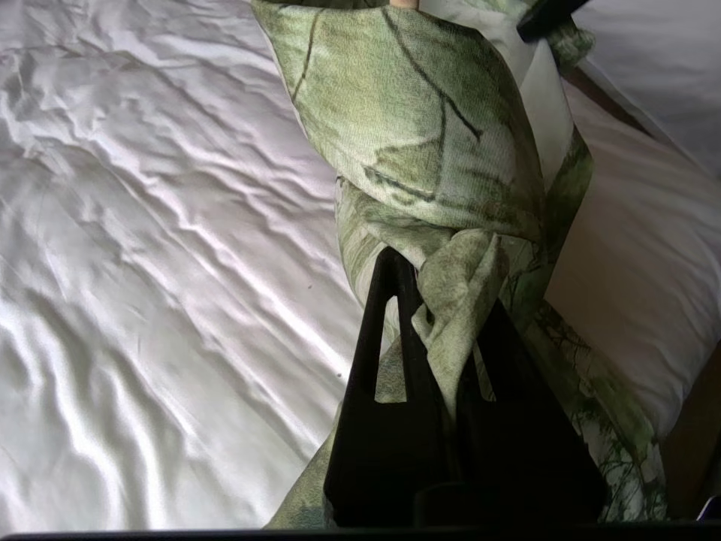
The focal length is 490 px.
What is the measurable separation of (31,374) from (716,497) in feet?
1.900

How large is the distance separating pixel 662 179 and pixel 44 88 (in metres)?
0.775

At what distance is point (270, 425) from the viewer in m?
0.404

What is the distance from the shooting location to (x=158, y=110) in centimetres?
59.9

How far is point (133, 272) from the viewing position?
0.480 meters

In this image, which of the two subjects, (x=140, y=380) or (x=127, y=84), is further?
(x=127, y=84)

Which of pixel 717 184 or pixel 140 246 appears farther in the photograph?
pixel 717 184

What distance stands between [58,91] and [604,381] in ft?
2.299

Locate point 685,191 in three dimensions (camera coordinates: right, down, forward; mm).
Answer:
(406, -99, 587)

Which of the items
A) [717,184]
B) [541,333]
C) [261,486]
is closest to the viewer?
[261,486]

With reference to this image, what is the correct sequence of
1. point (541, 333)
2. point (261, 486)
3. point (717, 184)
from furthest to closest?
1. point (717, 184)
2. point (541, 333)
3. point (261, 486)

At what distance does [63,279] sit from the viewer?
1.540 ft

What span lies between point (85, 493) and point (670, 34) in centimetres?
127.7

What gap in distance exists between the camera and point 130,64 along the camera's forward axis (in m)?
0.641

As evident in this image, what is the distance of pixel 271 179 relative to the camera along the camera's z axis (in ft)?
1.815

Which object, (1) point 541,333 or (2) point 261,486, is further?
(1) point 541,333

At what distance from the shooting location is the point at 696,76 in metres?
1.010

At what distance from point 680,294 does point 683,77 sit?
76.7 centimetres

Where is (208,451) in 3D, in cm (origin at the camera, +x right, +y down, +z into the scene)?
(-12.3, 14.7, 39.3)

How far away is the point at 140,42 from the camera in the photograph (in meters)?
0.666

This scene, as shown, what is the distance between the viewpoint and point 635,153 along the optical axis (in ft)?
2.063

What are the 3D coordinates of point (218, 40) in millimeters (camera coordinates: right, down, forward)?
(-196, -318, 679)

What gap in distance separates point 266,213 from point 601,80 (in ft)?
3.350
